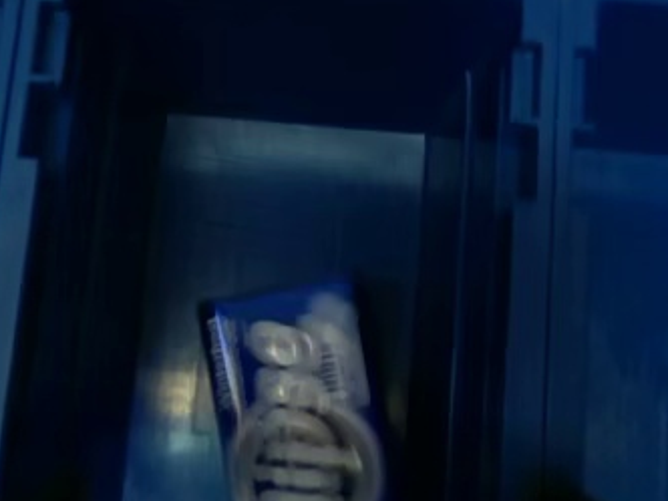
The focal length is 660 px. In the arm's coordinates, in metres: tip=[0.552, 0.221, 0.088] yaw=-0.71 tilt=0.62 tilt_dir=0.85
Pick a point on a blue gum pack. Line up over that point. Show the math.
Blue gum pack: at (308, 451)
Where the gripper would land: (309, 429)
Offset right in the image: about 0.000 m
Offset up in the image: about -0.004 m
Image right, in the arm's axes = (cos(yaw), sin(yaw)) = (cos(-0.71), sin(-0.71)) = (0.758, -0.652)
Image up, in the arm's axes = (-sin(yaw), cos(yaw)) = (0.652, 0.758)
Move = offset right * image right + offset up * image up = 0.000 * (0.758, -0.652) + (-0.004) * (0.652, 0.758) = (-0.003, -0.003) m
Target = tip + move = (0.552, 0.221) + (-0.003, -0.003) = (0.549, 0.218) m
Length of the move = sqrt((-0.003)^2 + (-0.003)^2) = 0.004 m
Lined up before the move (within 0.02 m)? 0.004 < 0.02, so yes
